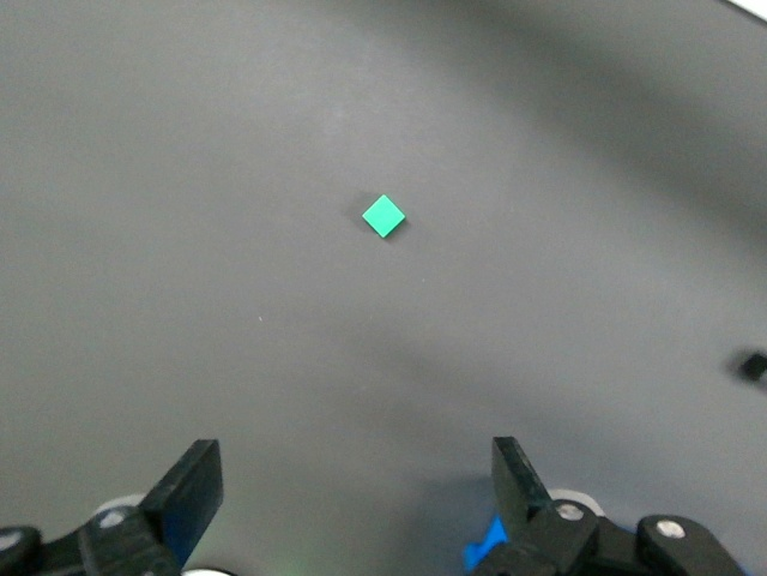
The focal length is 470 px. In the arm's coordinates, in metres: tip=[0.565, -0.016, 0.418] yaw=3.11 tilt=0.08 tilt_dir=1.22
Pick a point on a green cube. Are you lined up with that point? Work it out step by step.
Green cube: at (385, 216)
Where the gripper would land: (387, 286)
Error right in the image ≈ -0.001 m
Error up in the image ≈ 0.086 m
Image right, in the arm's axes = (cos(yaw), sin(yaw)) = (cos(3.11), sin(3.11)) = (-1.000, 0.032)
Image up, in the arm's axes = (-sin(yaw), cos(yaw)) = (-0.032, -1.000)
Move = error right * image right + error up * image up = -0.001 * (-1.000, 0.032) + 0.086 * (-0.032, -1.000) = (-0.002, -0.086) m
Target = tip + move = (0.565, -0.016) + (-0.002, -0.086) = (0.563, -0.102) m
Length of the move = sqrt((-0.002)^2 + (-0.086)^2) = 0.086 m
Lined up (within 0.02 m)? 0.086 >= 0.02, so no
